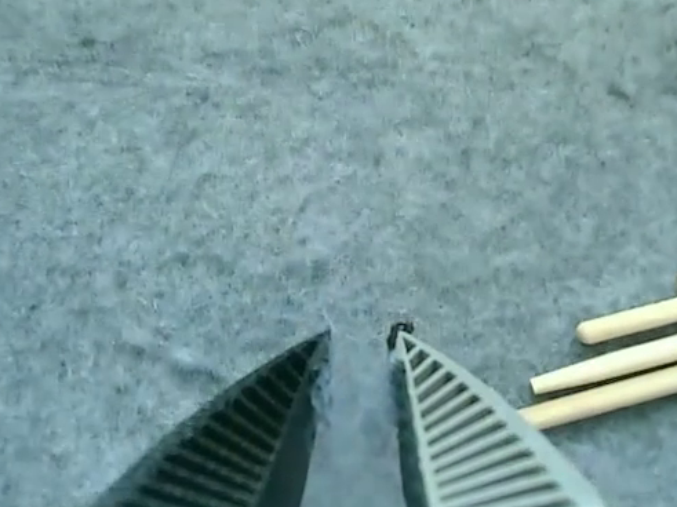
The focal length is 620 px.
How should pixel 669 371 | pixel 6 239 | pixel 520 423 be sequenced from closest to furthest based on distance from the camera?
pixel 520 423 < pixel 669 371 < pixel 6 239

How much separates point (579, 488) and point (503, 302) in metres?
0.077

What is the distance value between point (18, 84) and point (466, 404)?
180 millimetres

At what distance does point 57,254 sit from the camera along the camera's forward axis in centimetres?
18.4

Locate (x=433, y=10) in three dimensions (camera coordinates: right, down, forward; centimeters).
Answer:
(2.9, -7.5, 19.1)

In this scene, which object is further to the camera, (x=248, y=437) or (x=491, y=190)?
(x=491, y=190)

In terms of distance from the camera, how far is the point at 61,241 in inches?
7.29

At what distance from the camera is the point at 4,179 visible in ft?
0.642

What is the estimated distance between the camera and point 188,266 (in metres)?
0.176

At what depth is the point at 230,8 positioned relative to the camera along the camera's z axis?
0.665 feet

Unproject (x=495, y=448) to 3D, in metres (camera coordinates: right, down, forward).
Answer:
(0.024, 0.030, 0.096)

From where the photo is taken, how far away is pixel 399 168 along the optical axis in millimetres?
176

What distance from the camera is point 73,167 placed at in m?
0.193

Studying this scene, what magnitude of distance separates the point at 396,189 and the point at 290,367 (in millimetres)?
69

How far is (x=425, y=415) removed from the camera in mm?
108

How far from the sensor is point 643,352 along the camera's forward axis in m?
0.147

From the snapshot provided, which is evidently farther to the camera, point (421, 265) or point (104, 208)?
point (104, 208)

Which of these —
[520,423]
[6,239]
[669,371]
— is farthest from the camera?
[6,239]

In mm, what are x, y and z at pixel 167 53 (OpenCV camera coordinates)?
(-55, -64, 201)

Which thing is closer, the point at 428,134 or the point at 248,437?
the point at 248,437

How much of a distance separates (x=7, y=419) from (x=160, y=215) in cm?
6.8

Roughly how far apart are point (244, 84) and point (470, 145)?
72 mm

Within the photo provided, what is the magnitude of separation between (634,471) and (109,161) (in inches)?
6.53
